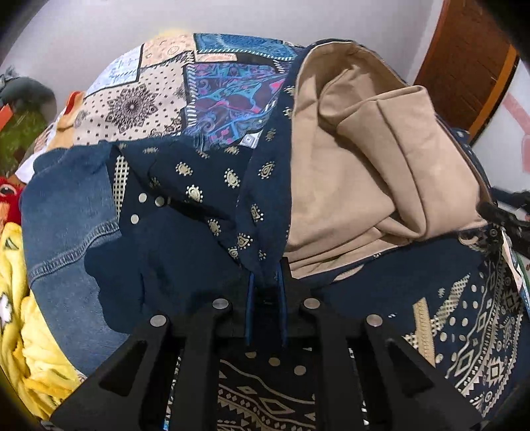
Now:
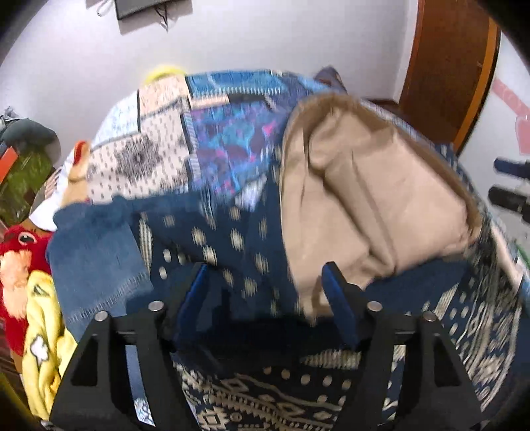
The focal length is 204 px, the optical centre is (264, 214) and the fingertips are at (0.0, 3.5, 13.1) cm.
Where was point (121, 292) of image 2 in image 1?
[86, 242]
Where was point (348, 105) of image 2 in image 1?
[367, 60]
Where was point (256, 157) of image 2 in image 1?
[260, 111]
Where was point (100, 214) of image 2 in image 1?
[80, 156]
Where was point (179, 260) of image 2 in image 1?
[156, 204]
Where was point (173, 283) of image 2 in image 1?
[145, 231]
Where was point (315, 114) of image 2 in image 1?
[330, 62]
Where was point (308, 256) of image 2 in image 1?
[319, 209]
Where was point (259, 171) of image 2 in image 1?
[262, 123]
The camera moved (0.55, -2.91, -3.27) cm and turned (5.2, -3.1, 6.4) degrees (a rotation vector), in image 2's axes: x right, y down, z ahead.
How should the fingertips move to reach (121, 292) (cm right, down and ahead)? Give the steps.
In image 1: (86, 242)
Lens distortion: too large to triangulate
Estimated depth ~ 17.0 cm
Right of the camera ~ -15.7 cm
Down from the camera ~ 8.6 cm
From the fingertips = (right, down, depth) - fingertips = (-15.7, 8.6, 17.0) - (0.0, 3.5, 13.1) = (-15.7, 5.1, 3.9) cm
Between the fingers? no
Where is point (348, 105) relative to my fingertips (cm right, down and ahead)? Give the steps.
In image 1: (367, 60)
Lens distortion: too large to triangulate
Estimated depth ~ 18.5 cm
Right of the camera ~ 9.1 cm
Down from the camera ~ -11.8 cm
From the fingertips = (right, down, depth) - fingertips = (9.1, -11.8, 18.5) - (0.0, 3.5, 13.1) = (9.1, -15.3, 5.4) cm
Between the fingers? no
